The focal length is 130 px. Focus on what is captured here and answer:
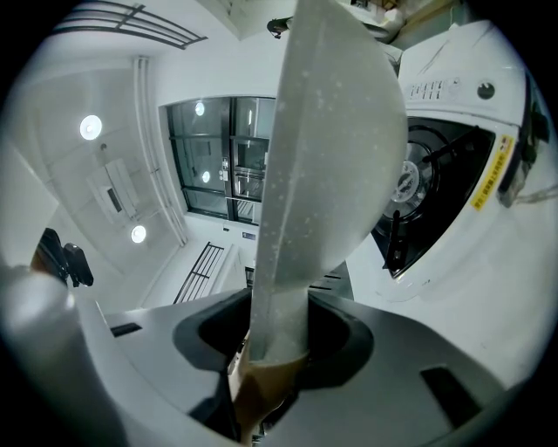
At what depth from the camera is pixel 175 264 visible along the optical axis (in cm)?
401.9

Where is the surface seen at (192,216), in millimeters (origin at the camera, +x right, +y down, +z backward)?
(-2986, -338, -4215)

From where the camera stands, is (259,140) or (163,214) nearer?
(259,140)

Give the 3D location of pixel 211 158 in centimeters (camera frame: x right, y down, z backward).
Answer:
(-175.1, -183.6, -311.7)

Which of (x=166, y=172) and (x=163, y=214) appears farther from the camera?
(x=163, y=214)

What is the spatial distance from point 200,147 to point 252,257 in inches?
164.50

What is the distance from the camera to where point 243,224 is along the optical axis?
4.30 metres

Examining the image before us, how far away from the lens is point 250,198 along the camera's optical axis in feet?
12.14

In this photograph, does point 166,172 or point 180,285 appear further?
point 180,285

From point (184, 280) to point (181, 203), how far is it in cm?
262.0

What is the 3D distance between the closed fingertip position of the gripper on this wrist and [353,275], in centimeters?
36.6

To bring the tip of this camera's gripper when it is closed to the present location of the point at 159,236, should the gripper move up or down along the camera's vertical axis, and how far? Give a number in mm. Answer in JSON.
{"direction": "down", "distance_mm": 323}

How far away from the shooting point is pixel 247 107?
2213mm

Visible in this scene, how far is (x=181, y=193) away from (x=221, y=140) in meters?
2.41

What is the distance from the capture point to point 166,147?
8.888ft

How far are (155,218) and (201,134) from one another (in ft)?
11.36

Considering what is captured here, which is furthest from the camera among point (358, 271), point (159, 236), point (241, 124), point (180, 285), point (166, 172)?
point (159, 236)

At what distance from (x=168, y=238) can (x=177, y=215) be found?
1.35 metres

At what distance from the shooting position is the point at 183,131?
8.653 feet

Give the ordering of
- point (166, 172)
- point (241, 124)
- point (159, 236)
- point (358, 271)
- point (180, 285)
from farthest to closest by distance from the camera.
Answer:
1. point (159, 236)
2. point (180, 285)
3. point (166, 172)
4. point (241, 124)
5. point (358, 271)

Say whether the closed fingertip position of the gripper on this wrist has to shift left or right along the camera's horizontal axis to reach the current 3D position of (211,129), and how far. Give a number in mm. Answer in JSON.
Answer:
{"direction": "left", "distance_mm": 1576}

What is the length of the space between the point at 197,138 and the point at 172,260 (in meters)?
4.25

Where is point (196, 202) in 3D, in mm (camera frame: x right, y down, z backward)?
(-2830, -834, -4229)

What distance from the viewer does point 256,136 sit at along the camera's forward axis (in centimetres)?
261.9

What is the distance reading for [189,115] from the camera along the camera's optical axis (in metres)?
2.37

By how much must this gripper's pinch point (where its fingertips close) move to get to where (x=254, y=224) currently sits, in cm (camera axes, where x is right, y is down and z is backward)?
(-73.5, -10.7, -425.3)

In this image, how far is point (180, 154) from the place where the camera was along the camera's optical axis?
3105mm
